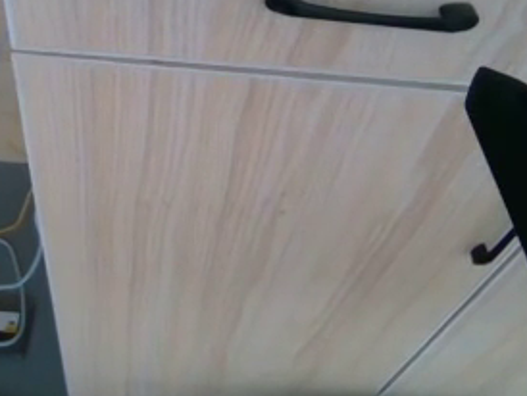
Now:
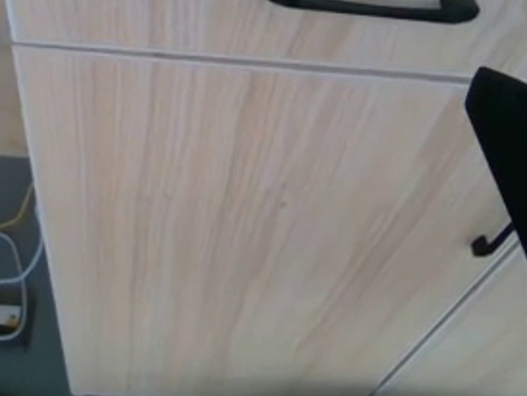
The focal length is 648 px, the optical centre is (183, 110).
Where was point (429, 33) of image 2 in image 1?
[428, 41]
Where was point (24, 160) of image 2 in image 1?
[22, 166]
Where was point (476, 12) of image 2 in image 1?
[475, 21]
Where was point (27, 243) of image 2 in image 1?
[26, 249]
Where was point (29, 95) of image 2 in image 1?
[28, 102]
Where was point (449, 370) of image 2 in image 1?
[448, 377]
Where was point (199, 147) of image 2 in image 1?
[198, 154]
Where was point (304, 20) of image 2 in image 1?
[303, 28]
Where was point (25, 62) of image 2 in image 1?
[24, 69]
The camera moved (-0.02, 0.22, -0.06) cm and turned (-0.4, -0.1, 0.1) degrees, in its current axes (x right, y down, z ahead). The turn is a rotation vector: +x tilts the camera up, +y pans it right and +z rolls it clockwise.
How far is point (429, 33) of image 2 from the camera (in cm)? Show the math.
Match in image 1: (428, 41)
Lens distortion: small
With the camera's turn undone = (428, 41) rotated by (0.4, 0.1, -0.1) degrees = (429, 36)
Disparity in y = 36 - 33 = 3 px, too small to triangulate
Depth by eye ≈ 41.0 cm
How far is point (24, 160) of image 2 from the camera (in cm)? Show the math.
Match in image 1: (22, 166)
Lens distortion: small
With the camera's turn undone = (22, 166) rotated by (0.4, 0.1, -0.1) degrees = (23, 162)
Disparity in y = 162 - 160 = 2 px, too small to triangulate
Depth by eye ≈ 131.6 cm
